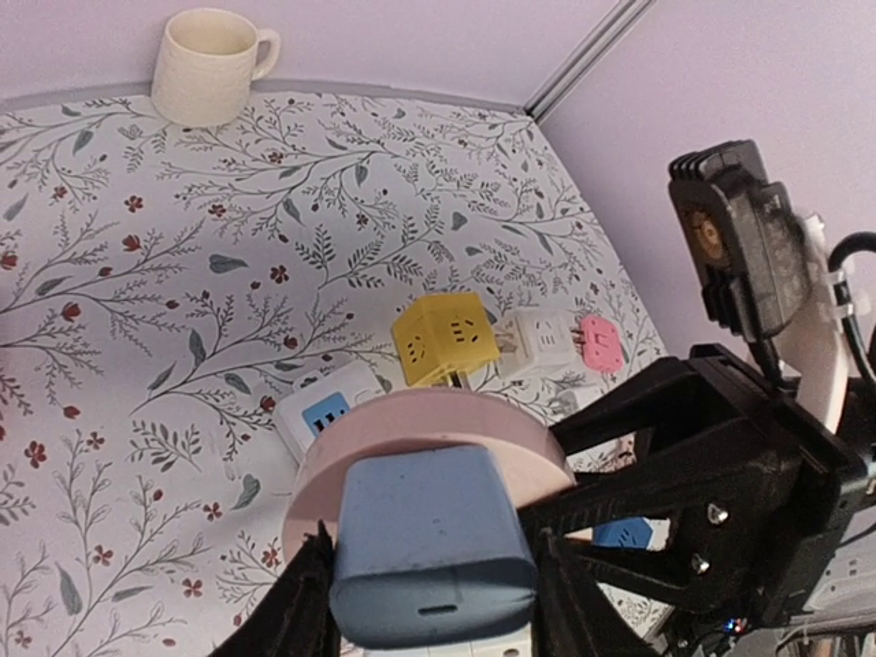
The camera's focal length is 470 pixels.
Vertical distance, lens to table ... 33 cm
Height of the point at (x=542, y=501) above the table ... 23 cm
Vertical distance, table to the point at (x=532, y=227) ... 0 cm
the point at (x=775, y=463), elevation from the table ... 28 cm
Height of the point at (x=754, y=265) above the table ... 30 cm
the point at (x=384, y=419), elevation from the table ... 21 cm
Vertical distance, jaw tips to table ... 24 cm
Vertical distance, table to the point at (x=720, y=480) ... 27 cm
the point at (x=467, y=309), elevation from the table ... 6 cm
